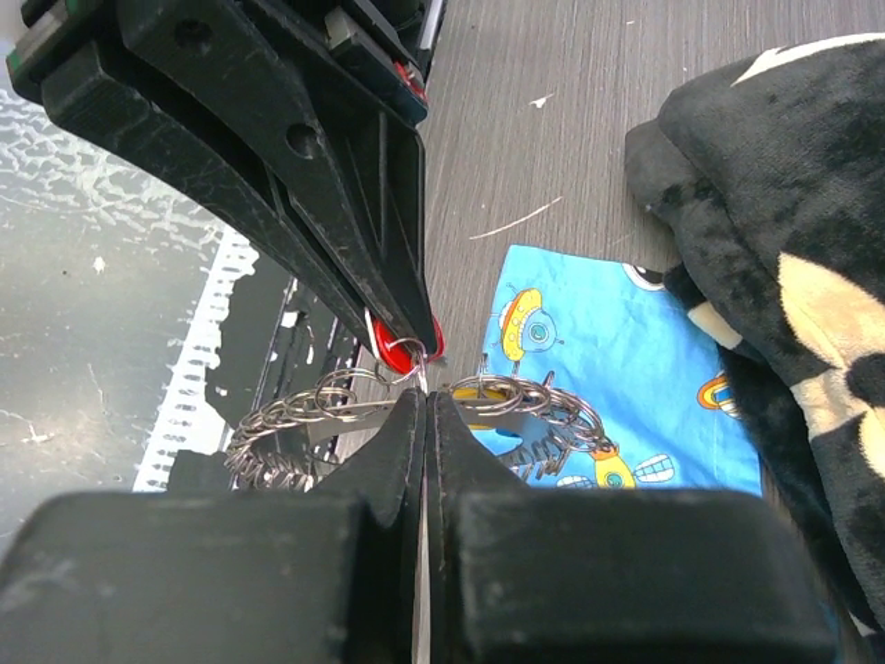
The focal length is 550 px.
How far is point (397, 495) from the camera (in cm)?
7.9
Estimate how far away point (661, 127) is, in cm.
37.0
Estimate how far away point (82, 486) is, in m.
0.369
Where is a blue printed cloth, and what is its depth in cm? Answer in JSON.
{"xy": [595, 321], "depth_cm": 38.2}
